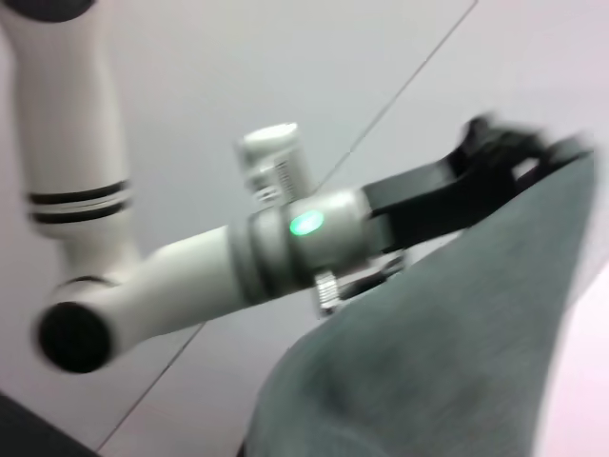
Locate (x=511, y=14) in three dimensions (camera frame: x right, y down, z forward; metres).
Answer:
(0.264, -0.284, 0.767)

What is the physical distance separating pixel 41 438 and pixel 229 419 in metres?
0.21

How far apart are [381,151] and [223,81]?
215 mm

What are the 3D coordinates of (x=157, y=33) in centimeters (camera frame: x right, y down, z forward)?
(-16.8, -21.6, 63.7)

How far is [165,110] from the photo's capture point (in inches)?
25.54

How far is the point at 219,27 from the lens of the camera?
0.66m

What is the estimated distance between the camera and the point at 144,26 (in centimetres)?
63.2

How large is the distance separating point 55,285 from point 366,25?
471mm

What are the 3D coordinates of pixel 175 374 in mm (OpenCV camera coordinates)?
(-161, 172, 689)

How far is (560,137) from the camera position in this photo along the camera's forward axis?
818 millimetres

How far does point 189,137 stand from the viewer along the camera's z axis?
66.0 centimetres

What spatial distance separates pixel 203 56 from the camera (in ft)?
2.15

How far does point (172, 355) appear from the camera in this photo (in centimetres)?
68.6

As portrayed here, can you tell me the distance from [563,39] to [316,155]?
390 millimetres

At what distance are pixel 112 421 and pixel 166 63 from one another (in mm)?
413

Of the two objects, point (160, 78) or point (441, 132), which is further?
point (441, 132)

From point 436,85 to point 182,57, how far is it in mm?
320

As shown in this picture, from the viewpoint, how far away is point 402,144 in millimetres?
741

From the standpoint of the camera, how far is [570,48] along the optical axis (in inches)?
31.62

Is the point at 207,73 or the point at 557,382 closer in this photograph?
the point at 207,73
